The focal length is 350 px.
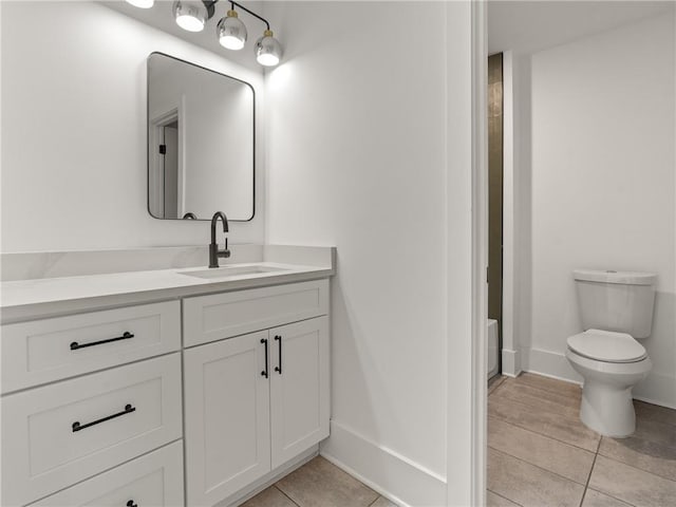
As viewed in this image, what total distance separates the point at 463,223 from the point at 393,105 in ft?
1.88

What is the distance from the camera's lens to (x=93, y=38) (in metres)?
1.45

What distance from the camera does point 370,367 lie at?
154 cm

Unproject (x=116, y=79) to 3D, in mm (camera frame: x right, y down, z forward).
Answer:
(-947, -743, 1518)

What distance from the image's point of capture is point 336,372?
168 centimetres

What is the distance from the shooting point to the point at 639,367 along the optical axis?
5.85 feet

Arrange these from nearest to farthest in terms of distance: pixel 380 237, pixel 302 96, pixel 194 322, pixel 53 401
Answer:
pixel 53 401 → pixel 194 322 → pixel 380 237 → pixel 302 96

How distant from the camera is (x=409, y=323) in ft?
4.62

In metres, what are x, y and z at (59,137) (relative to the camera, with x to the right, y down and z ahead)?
(-1.08, -0.45, 1.38)

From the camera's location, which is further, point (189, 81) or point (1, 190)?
point (189, 81)

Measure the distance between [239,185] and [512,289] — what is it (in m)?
2.00

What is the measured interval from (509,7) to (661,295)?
1.94 meters

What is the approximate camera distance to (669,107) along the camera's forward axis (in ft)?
6.89

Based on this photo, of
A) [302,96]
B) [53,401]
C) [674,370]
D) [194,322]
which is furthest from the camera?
[674,370]

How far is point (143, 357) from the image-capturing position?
3.51ft

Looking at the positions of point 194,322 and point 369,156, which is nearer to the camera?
point 194,322

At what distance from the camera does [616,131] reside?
2283mm

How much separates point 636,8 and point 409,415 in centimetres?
260

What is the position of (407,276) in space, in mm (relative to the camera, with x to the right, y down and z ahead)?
(275, 90, 1412)

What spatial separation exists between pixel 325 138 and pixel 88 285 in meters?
1.14

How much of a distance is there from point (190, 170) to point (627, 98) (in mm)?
2666

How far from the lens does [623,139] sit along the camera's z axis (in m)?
2.26

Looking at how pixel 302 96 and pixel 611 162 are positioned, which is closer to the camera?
pixel 302 96
